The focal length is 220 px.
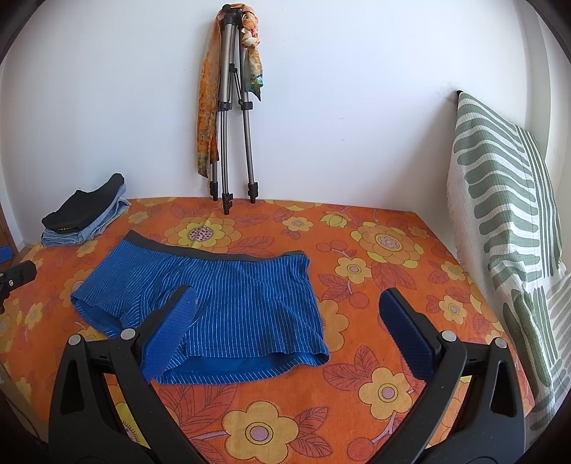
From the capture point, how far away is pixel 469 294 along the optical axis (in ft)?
1.000

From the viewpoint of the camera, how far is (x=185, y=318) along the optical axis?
94 mm

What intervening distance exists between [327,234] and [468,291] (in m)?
0.334

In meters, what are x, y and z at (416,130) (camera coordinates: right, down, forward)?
(0.354, -0.260, 0.483)

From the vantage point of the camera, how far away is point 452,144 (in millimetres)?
489

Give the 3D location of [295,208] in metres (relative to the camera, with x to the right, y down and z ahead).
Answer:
(0.022, -0.044, 0.561)

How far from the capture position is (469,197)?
1.260ft

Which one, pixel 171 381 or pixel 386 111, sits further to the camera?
pixel 386 111

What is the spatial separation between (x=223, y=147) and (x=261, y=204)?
7.20 inches

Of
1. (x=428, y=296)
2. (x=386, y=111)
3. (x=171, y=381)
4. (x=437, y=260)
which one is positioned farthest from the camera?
(x=386, y=111)

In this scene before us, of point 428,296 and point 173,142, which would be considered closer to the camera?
point 428,296

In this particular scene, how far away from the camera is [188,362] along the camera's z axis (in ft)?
0.656

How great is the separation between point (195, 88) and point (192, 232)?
356mm

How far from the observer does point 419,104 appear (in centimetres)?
44.5

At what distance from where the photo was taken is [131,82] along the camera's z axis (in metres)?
0.397

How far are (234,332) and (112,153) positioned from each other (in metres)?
0.639

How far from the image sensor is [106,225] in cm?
42.9

